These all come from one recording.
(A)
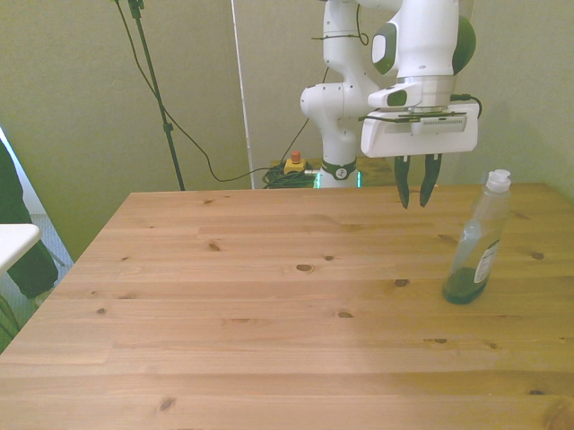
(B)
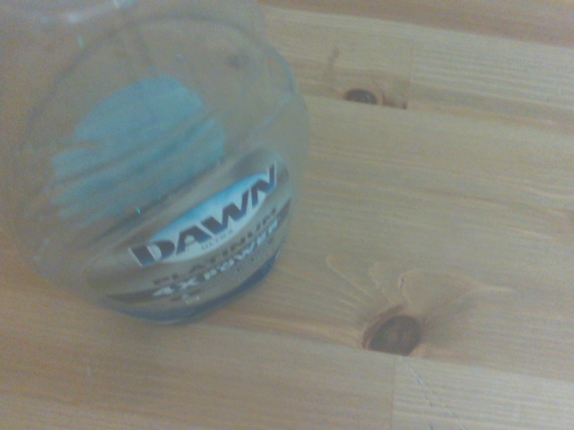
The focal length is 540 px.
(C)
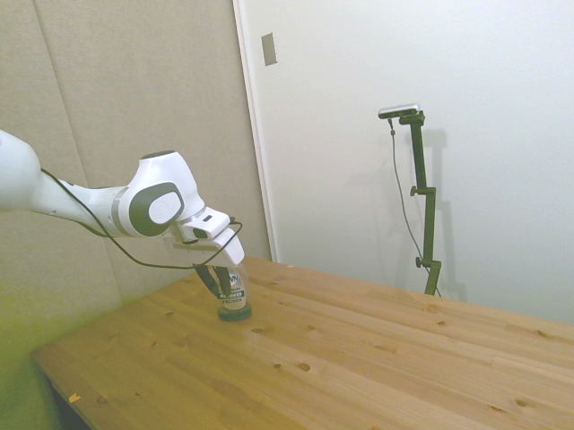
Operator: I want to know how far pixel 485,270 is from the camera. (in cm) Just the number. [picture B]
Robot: 29.4
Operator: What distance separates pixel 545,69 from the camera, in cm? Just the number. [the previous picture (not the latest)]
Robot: 33.4
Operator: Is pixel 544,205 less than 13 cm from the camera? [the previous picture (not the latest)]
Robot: no
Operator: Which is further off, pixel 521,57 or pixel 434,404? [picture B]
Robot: pixel 521,57
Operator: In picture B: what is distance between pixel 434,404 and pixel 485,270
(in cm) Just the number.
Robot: 7.6
